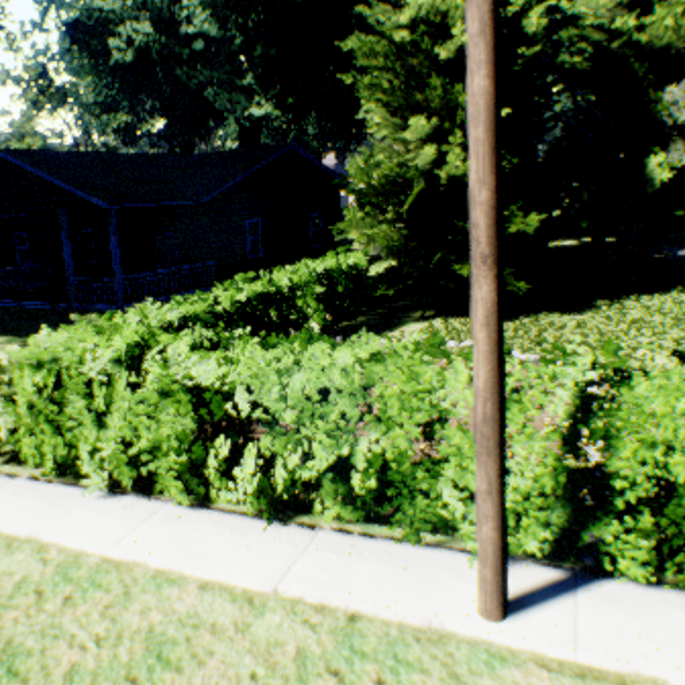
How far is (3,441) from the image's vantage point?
8.26 m

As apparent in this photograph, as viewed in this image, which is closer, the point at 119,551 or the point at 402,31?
the point at 119,551

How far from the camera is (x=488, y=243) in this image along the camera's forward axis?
14.8 ft

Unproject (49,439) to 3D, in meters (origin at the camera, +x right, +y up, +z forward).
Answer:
(-3.56, -1.16, 7.57)

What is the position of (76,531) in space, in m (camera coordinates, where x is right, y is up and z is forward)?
(-2.73, -1.90, 6.46)

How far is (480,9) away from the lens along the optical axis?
420cm

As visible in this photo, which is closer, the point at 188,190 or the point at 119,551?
the point at 119,551

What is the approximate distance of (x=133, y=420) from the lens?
22.5 feet

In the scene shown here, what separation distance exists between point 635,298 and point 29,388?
16480mm

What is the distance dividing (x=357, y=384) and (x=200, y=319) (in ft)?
15.7

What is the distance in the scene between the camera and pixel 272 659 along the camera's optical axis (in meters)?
4.68

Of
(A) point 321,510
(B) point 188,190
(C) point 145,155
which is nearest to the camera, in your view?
(A) point 321,510

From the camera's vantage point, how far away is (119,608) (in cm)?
521

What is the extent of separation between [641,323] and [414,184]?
6.04 meters

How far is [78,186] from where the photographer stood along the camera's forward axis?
2006 centimetres

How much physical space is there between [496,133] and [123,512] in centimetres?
524

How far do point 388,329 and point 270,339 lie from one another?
30.7 feet

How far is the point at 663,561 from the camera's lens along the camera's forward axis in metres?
6.12

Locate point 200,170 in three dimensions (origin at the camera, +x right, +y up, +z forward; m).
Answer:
(-6.23, 7.49, 27.17)

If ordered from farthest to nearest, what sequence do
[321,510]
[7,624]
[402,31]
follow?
[402,31], [321,510], [7,624]

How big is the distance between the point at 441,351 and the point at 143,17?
33.9 meters

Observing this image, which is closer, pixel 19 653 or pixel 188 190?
pixel 19 653

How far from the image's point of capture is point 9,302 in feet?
77.6
